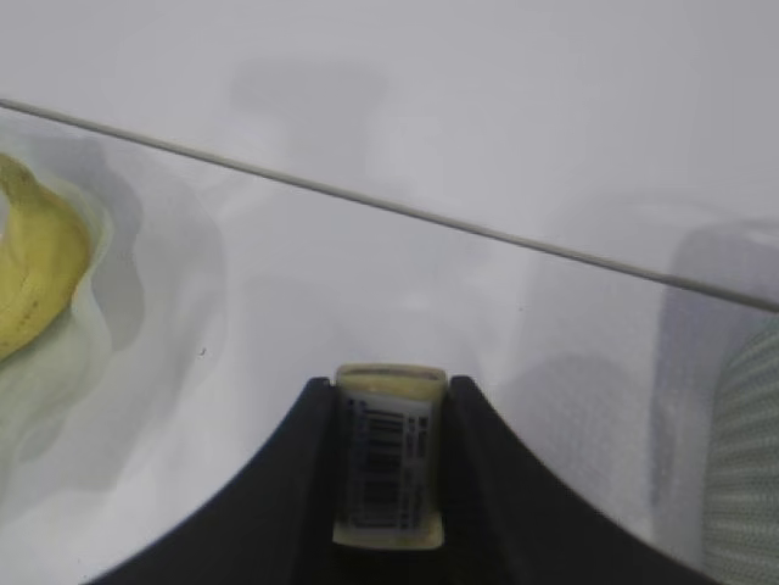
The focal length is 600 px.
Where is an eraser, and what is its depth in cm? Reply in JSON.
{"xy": [390, 457], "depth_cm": 11.0}
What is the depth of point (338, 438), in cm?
11.0
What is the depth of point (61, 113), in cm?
37.8
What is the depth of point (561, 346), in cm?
32.3
